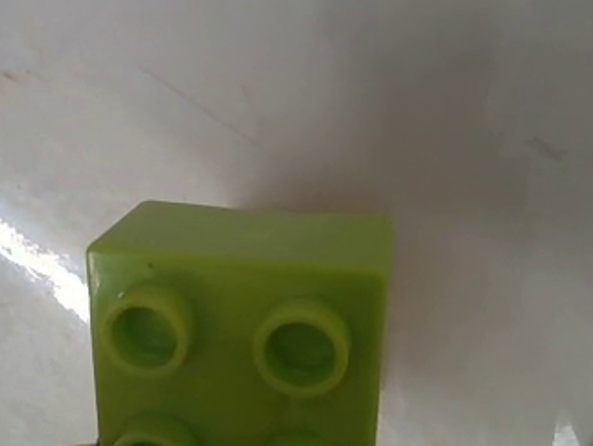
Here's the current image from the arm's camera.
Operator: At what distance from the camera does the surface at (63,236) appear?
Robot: 0.139m
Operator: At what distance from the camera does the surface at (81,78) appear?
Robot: 0.129m
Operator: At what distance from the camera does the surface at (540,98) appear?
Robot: 0.121m
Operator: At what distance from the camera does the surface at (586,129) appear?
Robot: 0.122m
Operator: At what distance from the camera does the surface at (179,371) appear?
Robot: 0.077m
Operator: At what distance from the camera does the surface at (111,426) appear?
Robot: 0.079m
